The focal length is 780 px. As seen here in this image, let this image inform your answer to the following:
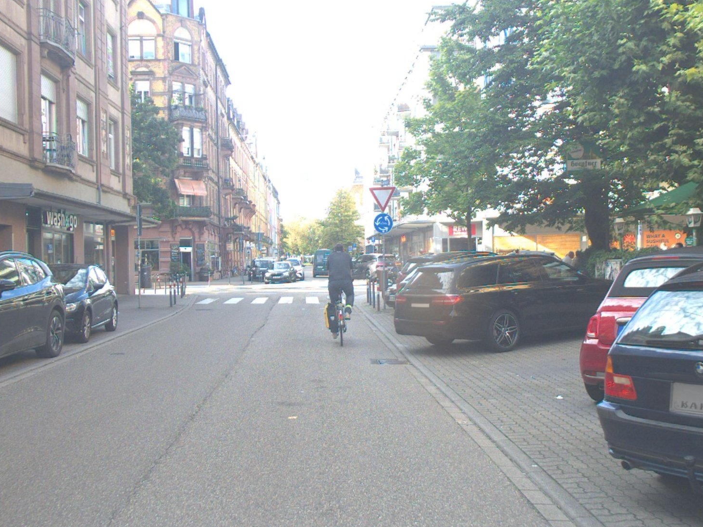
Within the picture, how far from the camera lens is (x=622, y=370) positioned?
15.7 ft

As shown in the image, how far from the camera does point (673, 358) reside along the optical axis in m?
4.56

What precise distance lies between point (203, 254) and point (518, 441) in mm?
53060

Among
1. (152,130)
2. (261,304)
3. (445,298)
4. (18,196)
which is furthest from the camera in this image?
(152,130)

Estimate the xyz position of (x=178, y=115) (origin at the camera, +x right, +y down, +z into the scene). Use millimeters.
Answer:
(-12533, -10246, 56112)

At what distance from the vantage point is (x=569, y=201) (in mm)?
21143

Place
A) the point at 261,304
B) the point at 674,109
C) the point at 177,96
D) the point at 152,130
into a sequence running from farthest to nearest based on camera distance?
1. the point at 177,96
2. the point at 152,130
3. the point at 261,304
4. the point at 674,109

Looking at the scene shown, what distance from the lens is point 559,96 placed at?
21.9 metres

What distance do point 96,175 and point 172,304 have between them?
659 cm

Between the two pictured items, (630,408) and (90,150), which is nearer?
(630,408)

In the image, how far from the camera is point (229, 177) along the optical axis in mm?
78377

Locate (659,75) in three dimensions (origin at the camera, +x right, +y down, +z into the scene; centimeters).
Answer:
(646, -375, 1630)

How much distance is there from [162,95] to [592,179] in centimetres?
4136

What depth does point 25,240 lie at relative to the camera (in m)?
21.5

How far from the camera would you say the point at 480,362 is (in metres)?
11.7

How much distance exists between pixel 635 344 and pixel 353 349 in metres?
9.21

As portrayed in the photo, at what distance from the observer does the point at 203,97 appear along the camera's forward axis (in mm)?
58593

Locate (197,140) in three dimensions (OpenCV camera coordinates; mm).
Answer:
(-11400, -8652, 57380)

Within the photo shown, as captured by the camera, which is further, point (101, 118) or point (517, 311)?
point (101, 118)

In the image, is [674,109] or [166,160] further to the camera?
[166,160]

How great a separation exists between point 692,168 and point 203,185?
4500cm

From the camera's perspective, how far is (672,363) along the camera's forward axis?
4.32 meters

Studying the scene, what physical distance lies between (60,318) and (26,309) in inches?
69.4
